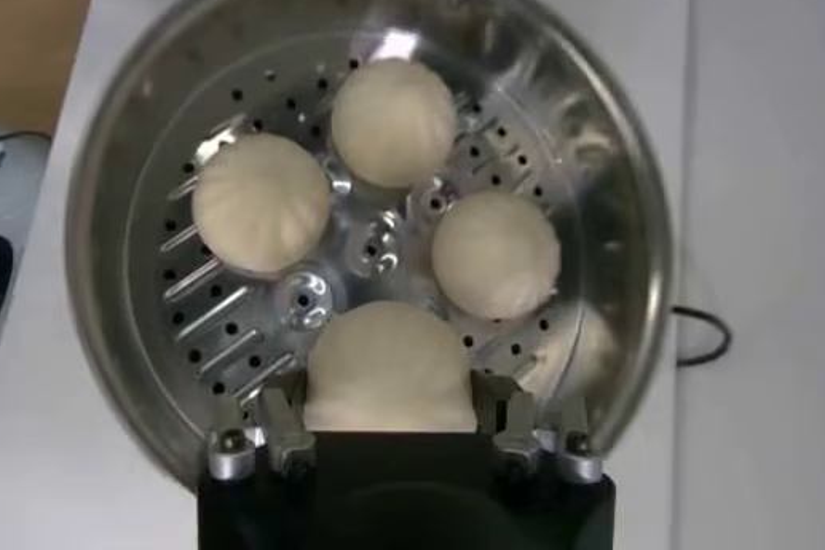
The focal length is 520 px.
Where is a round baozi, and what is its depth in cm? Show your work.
Location: (264, 200)
Opposite edges: (214, 155), (310, 251)
Size in pixels = sqrt((310 - 214)^2 + (251 - 155)^2) = 136 px
Physical size ≈ 7.1 cm
Depth = focal length * physical size / size in pixels = 520 * 7.1 / 136 = 27.1 cm
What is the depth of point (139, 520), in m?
0.404
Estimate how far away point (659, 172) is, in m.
0.282
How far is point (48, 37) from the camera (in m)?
1.090
